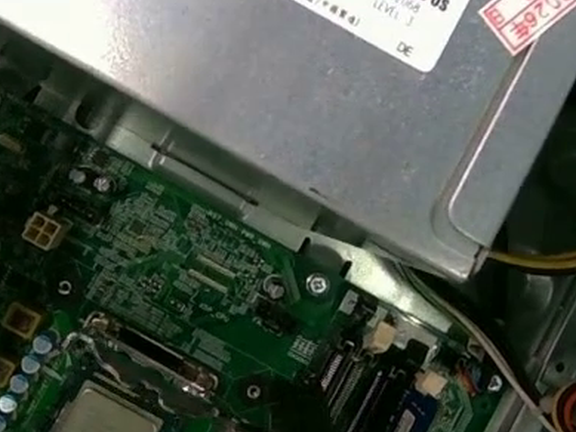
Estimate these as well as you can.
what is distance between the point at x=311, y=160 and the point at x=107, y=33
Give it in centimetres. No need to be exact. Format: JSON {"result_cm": 3}
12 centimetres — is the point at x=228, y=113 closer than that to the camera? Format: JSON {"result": true}
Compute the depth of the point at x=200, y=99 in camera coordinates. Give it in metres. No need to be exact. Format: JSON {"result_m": 0.07}
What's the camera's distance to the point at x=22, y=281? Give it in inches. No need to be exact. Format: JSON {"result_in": 8}
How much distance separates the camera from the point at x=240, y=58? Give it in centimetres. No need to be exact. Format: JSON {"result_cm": 7}
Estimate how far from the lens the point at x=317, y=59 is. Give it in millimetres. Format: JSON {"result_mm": 69}
